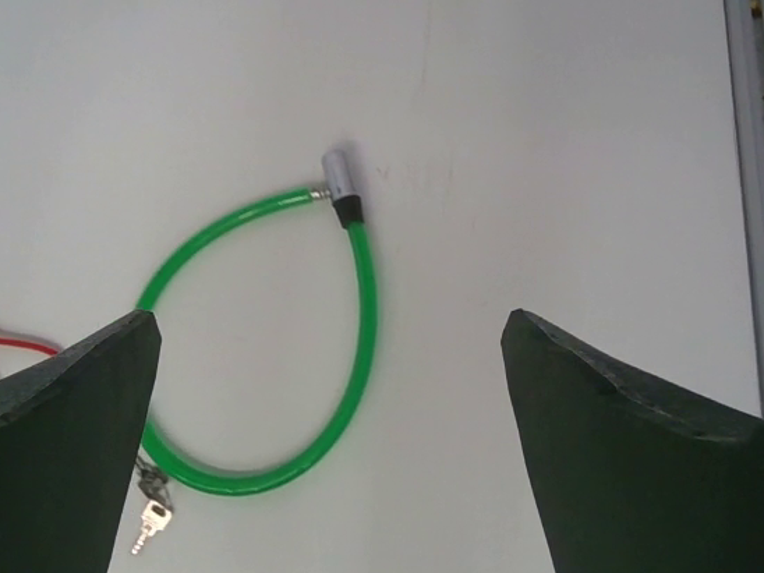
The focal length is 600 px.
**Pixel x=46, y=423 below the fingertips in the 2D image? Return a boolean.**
True

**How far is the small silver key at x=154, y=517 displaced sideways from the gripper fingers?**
Left: 5.0 in

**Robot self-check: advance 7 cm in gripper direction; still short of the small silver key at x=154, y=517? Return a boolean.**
False

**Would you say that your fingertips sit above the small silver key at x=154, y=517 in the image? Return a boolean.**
True

